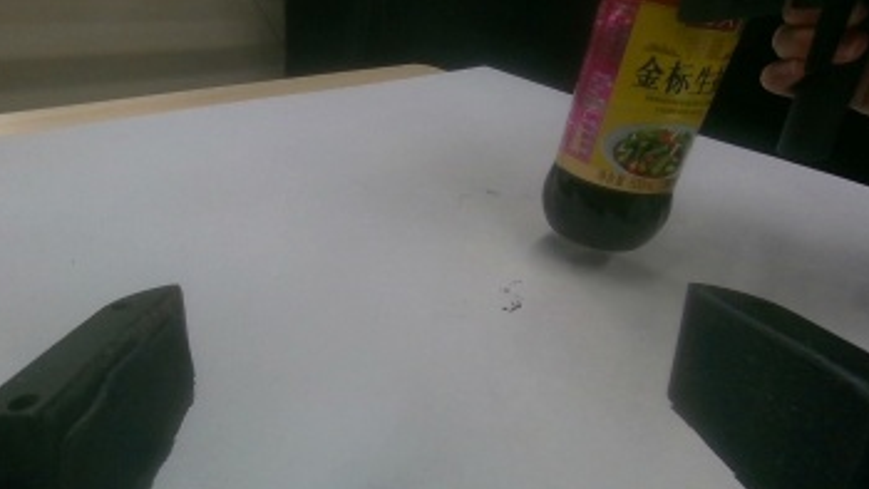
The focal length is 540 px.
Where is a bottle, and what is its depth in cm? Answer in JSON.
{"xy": [634, 125], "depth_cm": 24.7}
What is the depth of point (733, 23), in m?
0.223
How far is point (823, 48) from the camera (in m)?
0.231
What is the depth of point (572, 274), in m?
0.291
